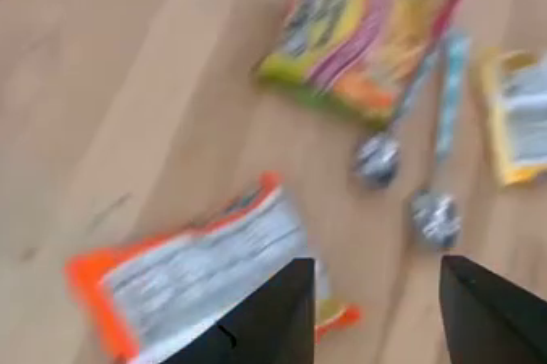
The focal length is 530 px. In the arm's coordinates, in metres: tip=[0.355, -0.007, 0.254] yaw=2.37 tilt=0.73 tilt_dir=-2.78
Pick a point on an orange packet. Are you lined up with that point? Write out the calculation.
Orange packet: at (191, 279)
Going straight down, the gripper lands at: (199, 322)
Error right in the picture ≈ -0.012 m
Error up in the picture ≈ 0.023 m
Picture right, in the arm's axes = (cos(yaw), sin(yaw)) = (cos(2.37), sin(2.37)) = (-0.717, 0.697)
Picture up, in the arm's axes = (-sin(yaw), cos(yaw)) = (-0.697, -0.717)
Move = error right * picture right + error up * picture up = -0.012 * (-0.717, 0.697) + 0.023 * (-0.697, -0.717) = (-0.007, -0.025) m
New position = tip + move = (0.355, -0.007) + (-0.007, -0.025) = (0.348, -0.032) m
Length of the move = sqrt((-0.007)^2 + (-0.025)^2) = 0.026 m
Lined up (within 0.02 m)? 0.026 >= 0.02, so no
